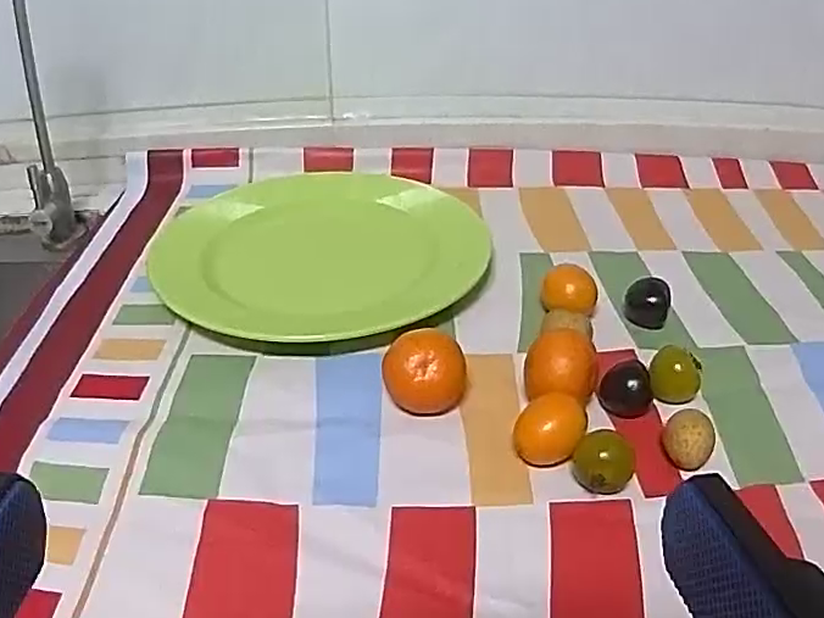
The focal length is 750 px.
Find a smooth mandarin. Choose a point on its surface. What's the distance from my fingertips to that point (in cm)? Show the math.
Where the fingertips would meet: at (351, 461), depth ~ 13.1 cm
Smooth mandarin: at (423, 373), depth ~ 34.5 cm
Forward = object depth - fingertip depth = 34.5 - 13.1 = 21.4 cm
Right of the fingertips ~ 3.3 cm
Down from the fingertips ~ 1.5 cm
Total distance = sqrt(forward**2 + right**2 + down**2) = sqrt(21.4**2 + 3.3**2 + 1.5**2) = 21.7 cm
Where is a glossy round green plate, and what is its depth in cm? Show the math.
Pixel: (319, 257)
Edges: (147, 276), (491, 241)
Size in the image = sqrt((491 - 147)**2 + (276 - 241)**2) = 346 px
Actual size ~ 21.7 cm
Depth = focal length * actual size / size in the image = 750 * 21.7 / 346 = 47.0 cm
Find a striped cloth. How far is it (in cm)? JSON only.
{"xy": [423, 608], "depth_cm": 25.9}
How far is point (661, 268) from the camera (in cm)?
46.8
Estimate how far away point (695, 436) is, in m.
0.304
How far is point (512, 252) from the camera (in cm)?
49.5
